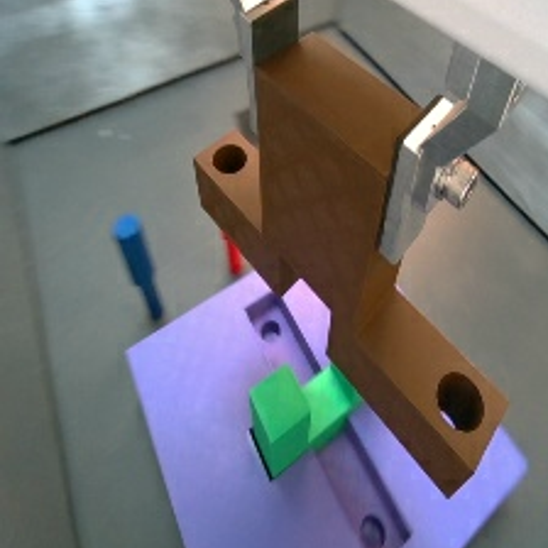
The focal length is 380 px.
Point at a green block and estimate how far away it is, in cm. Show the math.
Pixel: (282, 414)
Endpoints: (264, 379), (297, 459)
Apparent size = √((297 - 264)² + (459 - 379)²) = 87 px
True size ≈ 5.7 cm
Distance from the camera = focal length × true size / apparent size = 380 × 5.7 / 87 = 24.9 cm
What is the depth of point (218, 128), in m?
0.55
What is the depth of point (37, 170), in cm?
49.8
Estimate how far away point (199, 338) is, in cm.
32.5
